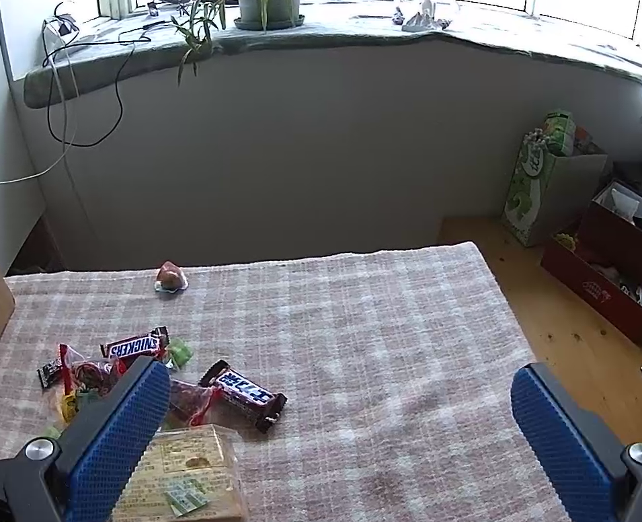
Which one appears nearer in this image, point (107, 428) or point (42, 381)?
point (107, 428)

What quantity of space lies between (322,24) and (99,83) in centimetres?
46.9

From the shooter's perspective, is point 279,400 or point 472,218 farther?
point 472,218

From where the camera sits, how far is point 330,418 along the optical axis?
0.350 m

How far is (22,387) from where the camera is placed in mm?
351

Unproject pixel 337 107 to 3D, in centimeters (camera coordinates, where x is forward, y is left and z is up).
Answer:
(76.8, -3.1, 29.7)

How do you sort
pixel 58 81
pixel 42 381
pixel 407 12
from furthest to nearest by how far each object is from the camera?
pixel 407 12, pixel 58 81, pixel 42 381

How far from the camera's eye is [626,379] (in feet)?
2.003

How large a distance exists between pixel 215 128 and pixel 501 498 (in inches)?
29.60

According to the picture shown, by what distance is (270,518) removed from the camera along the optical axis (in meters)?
0.278

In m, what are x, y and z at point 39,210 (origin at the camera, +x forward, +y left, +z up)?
(0.805, 0.660, 0.110)

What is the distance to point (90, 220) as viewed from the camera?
2.795ft

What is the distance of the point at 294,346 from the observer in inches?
16.25

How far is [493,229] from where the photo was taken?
0.953 metres

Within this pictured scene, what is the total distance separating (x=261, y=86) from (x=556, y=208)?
2.277ft

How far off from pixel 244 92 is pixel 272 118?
76 millimetres

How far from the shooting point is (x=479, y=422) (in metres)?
0.336

